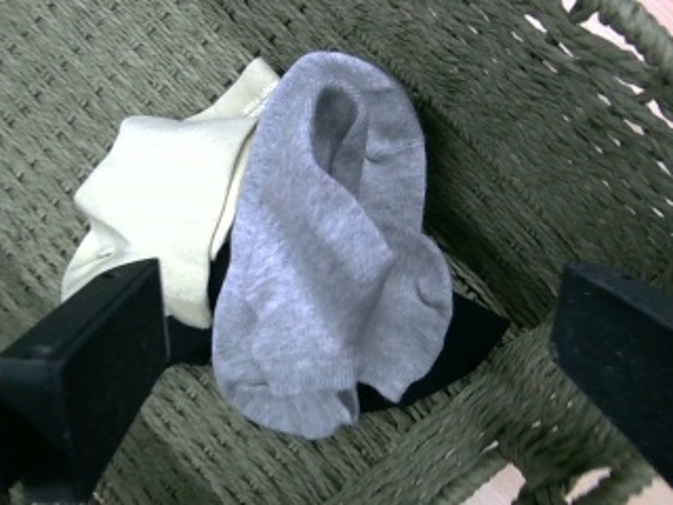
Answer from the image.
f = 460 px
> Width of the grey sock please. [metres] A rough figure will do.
About 0.08 m across.
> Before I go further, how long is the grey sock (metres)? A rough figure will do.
0.15 m, roughly.
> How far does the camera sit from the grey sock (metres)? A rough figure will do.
Maybe 0.17 m.
